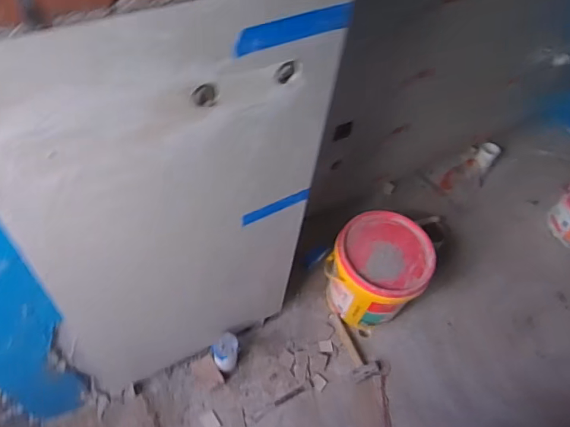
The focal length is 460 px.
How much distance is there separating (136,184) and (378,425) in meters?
1.19

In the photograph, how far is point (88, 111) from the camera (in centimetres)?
63.6

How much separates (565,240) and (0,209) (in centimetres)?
215.9

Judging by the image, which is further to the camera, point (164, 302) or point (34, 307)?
point (164, 302)

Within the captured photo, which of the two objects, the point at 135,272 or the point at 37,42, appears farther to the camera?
the point at 135,272

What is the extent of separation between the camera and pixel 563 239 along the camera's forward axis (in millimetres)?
2060

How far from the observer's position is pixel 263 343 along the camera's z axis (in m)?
1.64

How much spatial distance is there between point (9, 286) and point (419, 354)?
135.4 centimetres

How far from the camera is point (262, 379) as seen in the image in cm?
156.3

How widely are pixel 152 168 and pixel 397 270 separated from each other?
92.9 cm

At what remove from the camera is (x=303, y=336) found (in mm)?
1669

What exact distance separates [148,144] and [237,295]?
0.73 meters

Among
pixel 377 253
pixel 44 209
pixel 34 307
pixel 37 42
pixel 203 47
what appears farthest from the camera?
pixel 377 253

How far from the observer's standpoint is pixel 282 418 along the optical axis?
1508mm

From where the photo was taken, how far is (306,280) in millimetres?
1756

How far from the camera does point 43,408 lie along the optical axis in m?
1.30

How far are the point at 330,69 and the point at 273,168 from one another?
0.24 m

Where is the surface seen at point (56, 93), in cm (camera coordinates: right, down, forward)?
(-29.8, -15.7, 59.1)

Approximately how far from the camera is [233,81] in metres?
0.72

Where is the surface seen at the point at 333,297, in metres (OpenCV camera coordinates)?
(0.182, 0.318, 1.742)

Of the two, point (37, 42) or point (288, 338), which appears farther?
point (288, 338)

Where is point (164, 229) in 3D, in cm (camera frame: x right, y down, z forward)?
(-26.4, 3.6, 99.7)

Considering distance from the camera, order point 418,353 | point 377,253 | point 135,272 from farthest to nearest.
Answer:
point 418,353 → point 377,253 → point 135,272
